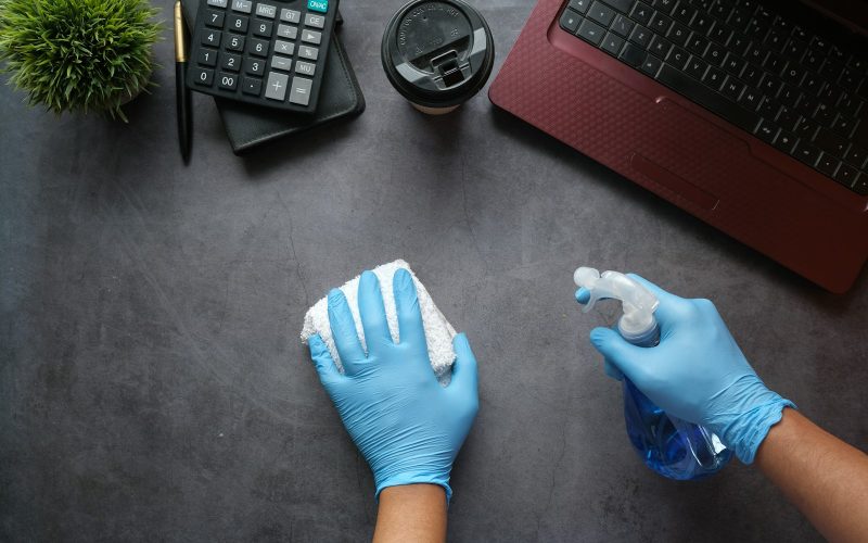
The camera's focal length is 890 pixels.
Query: In the actual world, the folded microfiber rag at (429, 319) is how far from the spray bottle at (640, 413)? Roughly is fine.
Result: approximately 0.19 metres
Query: Distance between the blue nitrile glove at (397, 389) and the keyboard key at (706, 98) please
Roughly is fine.
Result: approximately 0.35 metres
Query: Camera distance of the folded microfiber rag? Roughly is fine.
Result: approximately 0.74 metres
Query: What distance separates the point at (760, 80) from the point at (833, 310)? Roughly is fine.
Result: approximately 0.21 metres
Query: At what distance from the camera does the keyboard key at (706, 98) appear? Roughly is fine.
Result: approximately 0.73 metres
Query: How far back from the lens is the spray bottle at (640, 413)? Roughly is fine.
Result: approximately 0.75 metres
